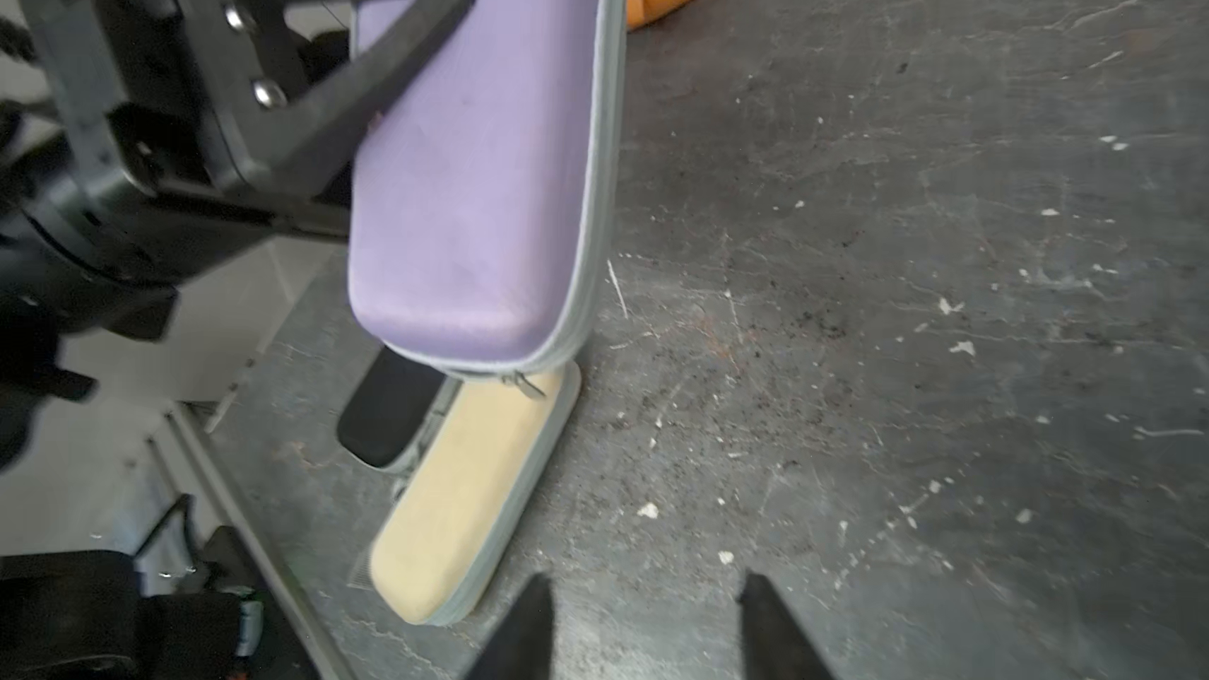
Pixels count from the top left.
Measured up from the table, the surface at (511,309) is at 19 cm.
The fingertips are 18 cm off the table.
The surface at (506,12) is 22 cm above the table.
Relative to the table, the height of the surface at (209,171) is 23 cm.
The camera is 29 cm above the table.
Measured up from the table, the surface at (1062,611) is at 0 cm.
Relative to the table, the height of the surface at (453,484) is 5 cm.
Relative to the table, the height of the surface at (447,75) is 22 cm.
